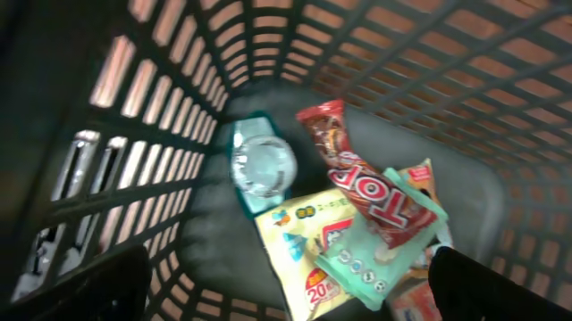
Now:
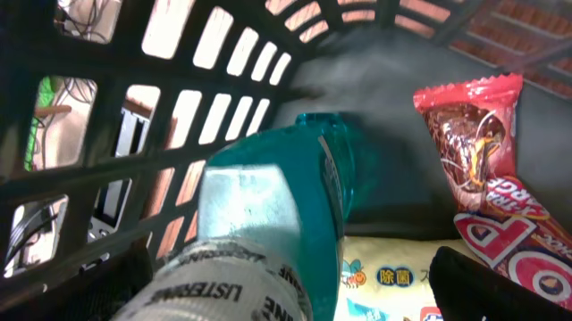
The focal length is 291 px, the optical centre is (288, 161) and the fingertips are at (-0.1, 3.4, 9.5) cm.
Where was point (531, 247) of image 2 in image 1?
[361, 175]
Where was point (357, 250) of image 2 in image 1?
[283, 205]
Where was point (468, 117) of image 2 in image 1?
[324, 120]
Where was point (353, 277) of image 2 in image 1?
[283, 219]
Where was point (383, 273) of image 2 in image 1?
[299, 211]
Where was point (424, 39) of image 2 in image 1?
[298, 84]
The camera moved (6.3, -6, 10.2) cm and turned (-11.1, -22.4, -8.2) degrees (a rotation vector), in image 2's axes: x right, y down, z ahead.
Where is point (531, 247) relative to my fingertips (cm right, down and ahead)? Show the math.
Match in image 1: (361, 175)
Lens distortion: small
With the camera's turn undone = (361, 175) rotated by (11.1, 22.4, 8.2) degrees = (505, 137)
Parallax in y = 137 - 247 = -110 px
Pixels from centre = 137 - 161 = -24 px
Depth = (focal length * move down - pixels from centre * move ahead) / parallax = (291 * (-6) - (-24) * 10.2) / (-110) = (-1746 - (-244.8)) / (-110) = -1501.2 / (-110) = 13.6 cm
Right of the camera: about 11.5 cm
Down from the camera: about 4.1 cm
Offset = (right, down, depth) - fingertips = (11.5, 4.1, 13.6) - (-0.1, 3.4, 9.5) = (11.6, 0.7, 4.1) cm
Between the fingers? no
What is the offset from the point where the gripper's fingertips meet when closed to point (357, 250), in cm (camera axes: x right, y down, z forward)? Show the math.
Match in image 1: (283, 205)
Lens distortion: small
With the camera's turn undone = (283, 205) rotated by (11.1, 22.4, 8.2) degrees = (399, 156)
Parallax in y = 156 - 250 = -94 px
Pixels from centre = 156 - 161 = -5 px
Depth = (focal length * move down - pixels from centre * move ahead) / parallax = (291 * (-6) - (-5) * 10.2) / (-94) = (-1746 - (-51)) / (-94) = -1695 / (-94) = 18.0 cm
Right of the camera = (x - centre x) * depth / focal length = (357 - 288) * 18.0 / 291 = 4.3 cm
Down from the camera = (y - centre y) * depth / focal length = (250 - 161) * 18.0 / 291 = 5.5 cm
Offset = (right, down, depth) - fingertips = (4.3, 5.5, 18.0) - (-0.1, 3.4, 9.5) = (4.4, 2.1, 8.5) cm
Between the fingers? no
